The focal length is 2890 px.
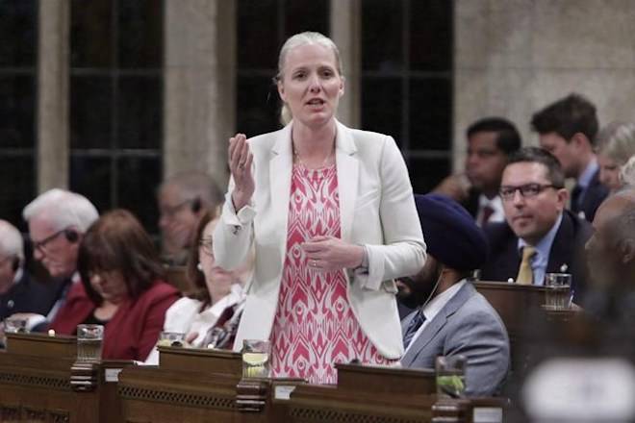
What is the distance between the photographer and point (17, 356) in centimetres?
1095

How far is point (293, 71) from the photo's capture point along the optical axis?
853 cm

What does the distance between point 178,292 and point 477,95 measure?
29.6ft

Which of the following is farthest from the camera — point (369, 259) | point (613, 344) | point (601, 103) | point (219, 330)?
point (601, 103)

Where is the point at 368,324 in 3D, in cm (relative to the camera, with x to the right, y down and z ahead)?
(15, 33, 836)

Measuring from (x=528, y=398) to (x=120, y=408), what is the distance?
7640mm

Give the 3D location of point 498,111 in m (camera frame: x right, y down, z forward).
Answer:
(1.36, -0.76, 21.72)

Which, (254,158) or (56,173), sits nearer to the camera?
(254,158)

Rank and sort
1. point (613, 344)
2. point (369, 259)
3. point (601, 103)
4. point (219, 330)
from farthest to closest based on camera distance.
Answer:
point (601, 103)
point (219, 330)
point (369, 259)
point (613, 344)

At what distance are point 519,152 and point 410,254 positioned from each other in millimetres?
5325

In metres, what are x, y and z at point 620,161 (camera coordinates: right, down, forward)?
(1.46, -0.24, 13.96)

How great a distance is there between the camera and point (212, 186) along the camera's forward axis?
18953mm

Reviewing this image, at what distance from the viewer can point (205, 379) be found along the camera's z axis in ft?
28.2

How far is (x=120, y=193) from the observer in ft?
75.2

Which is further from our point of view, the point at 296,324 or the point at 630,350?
the point at 296,324

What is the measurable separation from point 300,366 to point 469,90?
13.8 metres

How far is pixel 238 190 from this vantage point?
8227mm

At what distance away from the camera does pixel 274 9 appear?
22547 mm

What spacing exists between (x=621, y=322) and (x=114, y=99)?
20786 millimetres

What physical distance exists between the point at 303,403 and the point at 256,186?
52.4 inches

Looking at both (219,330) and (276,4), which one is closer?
(219,330)

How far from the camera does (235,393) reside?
26.9ft

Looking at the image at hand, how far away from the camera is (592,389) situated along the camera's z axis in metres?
1.99
